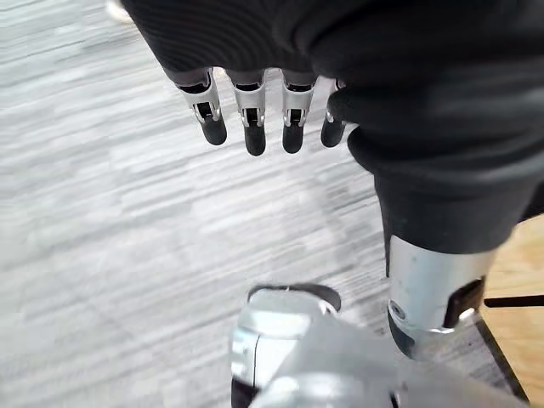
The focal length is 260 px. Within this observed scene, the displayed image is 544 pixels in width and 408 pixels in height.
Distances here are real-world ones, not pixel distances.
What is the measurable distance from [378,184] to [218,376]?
1.861 ft

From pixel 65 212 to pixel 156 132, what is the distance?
0.308 metres

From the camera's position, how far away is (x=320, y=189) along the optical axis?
2.224 feet

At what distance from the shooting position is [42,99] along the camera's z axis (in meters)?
0.776

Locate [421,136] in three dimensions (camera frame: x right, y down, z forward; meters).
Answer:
(0.033, -0.018, 0.060)

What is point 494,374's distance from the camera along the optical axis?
510 mm

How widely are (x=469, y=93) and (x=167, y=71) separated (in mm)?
95

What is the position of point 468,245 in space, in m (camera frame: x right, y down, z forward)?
(0.055, 0.010, 0.075)

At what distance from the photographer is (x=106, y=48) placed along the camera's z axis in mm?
874

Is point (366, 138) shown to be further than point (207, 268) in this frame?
No

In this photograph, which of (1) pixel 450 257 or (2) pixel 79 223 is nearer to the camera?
(1) pixel 450 257

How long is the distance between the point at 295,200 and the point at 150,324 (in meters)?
0.432

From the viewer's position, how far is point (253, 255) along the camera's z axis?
23.70 inches

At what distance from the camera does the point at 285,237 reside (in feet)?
2.039

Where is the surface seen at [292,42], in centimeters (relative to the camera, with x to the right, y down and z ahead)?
(0.3, -4.0, 6.1)

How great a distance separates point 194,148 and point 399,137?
72.7cm

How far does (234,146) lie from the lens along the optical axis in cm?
71.8

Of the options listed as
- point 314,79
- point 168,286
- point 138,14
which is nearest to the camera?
point 138,14

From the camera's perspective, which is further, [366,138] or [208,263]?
[208,263]

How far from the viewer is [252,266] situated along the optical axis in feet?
1.943

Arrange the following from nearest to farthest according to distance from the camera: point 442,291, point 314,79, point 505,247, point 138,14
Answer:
point 138,14
point 442,291
point 314,79
point 505,247

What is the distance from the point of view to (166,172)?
2.245 feet

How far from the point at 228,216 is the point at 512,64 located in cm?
61.5
